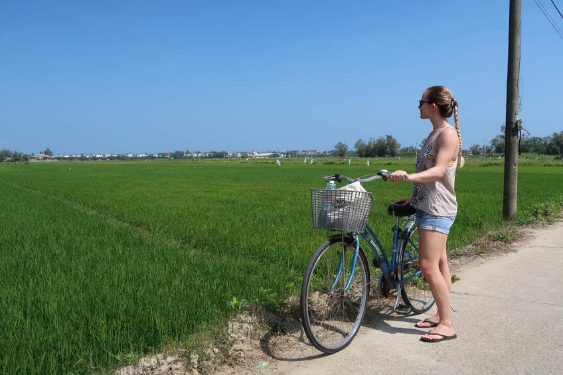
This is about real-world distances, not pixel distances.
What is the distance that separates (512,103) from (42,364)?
28.4ft

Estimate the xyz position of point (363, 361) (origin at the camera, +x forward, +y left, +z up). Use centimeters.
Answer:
(308, -55, -116)

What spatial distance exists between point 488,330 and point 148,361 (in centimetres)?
253

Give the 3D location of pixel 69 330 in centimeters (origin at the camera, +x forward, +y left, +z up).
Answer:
(308, 142, -96)

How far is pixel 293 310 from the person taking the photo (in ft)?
12.5

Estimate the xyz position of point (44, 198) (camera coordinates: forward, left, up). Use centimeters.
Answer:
(1609, 826, -37)

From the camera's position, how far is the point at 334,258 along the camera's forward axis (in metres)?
3.36

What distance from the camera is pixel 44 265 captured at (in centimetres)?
523

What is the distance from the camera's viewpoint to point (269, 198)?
49.4ft

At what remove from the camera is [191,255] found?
19.3ft

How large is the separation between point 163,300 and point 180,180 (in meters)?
25.2

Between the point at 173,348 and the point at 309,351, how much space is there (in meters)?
0.96

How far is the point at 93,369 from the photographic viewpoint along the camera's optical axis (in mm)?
2730

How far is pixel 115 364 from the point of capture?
111 inches

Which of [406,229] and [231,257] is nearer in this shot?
[406,229]

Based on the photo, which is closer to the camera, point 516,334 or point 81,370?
point 81,370

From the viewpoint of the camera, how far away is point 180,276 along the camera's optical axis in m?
4.58

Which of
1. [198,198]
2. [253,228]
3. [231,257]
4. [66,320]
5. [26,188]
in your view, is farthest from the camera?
[26,188]

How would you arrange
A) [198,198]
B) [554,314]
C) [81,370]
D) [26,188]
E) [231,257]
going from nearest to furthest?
[81,370]
[554,314]
[231,257]
[198,198]
[26,188]

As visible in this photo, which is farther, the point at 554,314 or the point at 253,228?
the point at 253,228

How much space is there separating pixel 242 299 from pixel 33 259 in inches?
125

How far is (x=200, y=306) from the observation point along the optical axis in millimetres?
3609

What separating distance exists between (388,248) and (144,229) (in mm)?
5135
